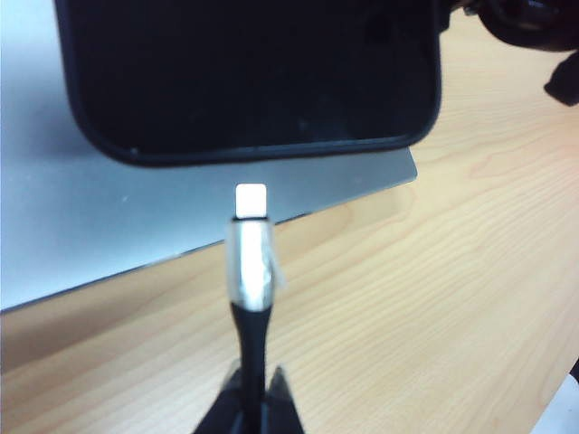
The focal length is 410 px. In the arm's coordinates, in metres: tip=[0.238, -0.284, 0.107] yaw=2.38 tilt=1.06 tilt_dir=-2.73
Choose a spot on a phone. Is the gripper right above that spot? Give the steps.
Phone: at (253, 72)
Where the gripper would land: (150, 388)
Error right in the picture: about -0.025 m (as if seen from straight overhead; perspective puts the point's pixel right of the landing spot)
Error up in the picture: about 0.054 m
Picture right, in the arm's axes = (cos(yaw), sin(yaw)) = (cos(2.38), sin(2.38)) = (-0.724, 0.690)
Picture up, in the arm's axes = (-sin(yaw), cos(yaw)) = (-0.690, -0.724)
Move = error right * picture right + error up * picture up = -0.025 * (-0.724, 0.690) + 0.054 * (-0.690, -0.724) = (-0.019, -0.056) m
Goal = tip + move = (0.238, -0.284) + (-0.019, -0.056) = (0.219, -0.340) m
Length of the move = sqrt((-0.019)^2 + (-0.056)^2) = 0.059 m
Lined up (within 0.02 m)? 0.059 >= 0.02, so no
